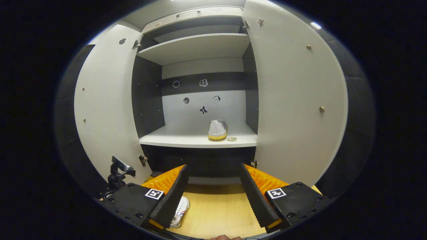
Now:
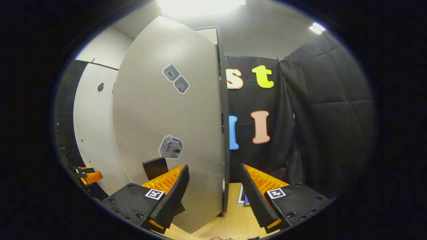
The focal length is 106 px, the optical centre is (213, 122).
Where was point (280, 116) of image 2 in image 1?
hidden
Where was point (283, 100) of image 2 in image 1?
hidden
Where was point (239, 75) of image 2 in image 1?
hidden
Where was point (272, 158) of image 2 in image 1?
hidden
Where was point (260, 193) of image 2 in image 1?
on the gripper
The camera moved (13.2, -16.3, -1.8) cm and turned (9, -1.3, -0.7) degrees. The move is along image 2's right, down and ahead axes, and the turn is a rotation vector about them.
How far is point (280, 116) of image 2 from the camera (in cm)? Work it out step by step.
Match in image 1: hidden, so can't triangulate
Depth ≈ 76.1 cm
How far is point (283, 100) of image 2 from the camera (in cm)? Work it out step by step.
Match in image 1: hidden, so can't triangulate
Depth ≈ 75.4 cm
